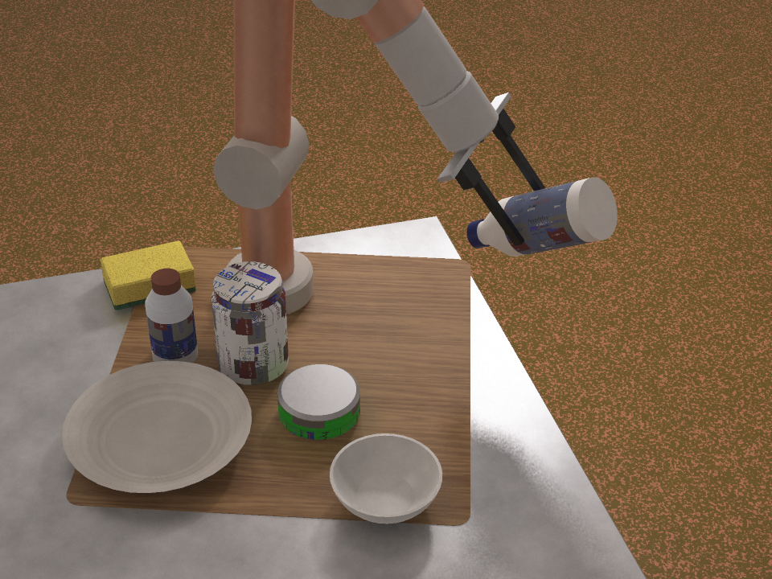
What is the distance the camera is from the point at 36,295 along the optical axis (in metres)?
1.369

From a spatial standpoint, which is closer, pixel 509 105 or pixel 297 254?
pixel 297 254

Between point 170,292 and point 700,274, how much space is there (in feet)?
4.879

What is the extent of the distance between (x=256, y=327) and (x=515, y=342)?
43.76 inches

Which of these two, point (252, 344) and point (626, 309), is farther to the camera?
point (626, 309)

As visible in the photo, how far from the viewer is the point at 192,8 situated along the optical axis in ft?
11.156

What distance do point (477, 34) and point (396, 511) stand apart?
2.381m

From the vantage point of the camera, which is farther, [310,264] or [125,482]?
[310,264]

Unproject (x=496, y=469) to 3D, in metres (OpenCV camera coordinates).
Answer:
(0.110, 0.179, 1.161)

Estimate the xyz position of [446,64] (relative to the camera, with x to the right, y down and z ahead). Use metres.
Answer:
(0.057, -0.213, 1.104)

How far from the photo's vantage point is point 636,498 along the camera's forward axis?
1.930 metres

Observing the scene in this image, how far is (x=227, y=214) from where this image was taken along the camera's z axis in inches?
101.06

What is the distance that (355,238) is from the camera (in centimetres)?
146.9

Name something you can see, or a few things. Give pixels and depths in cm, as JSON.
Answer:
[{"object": "can", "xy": [318, 402], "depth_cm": 118.1}, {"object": "bottle", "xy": [551, 219], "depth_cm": 115.4}]

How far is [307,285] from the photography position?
1344 mm

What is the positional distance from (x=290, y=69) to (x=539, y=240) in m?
0.306

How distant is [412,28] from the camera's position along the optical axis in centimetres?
108.2

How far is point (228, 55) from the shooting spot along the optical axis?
10.399 ft
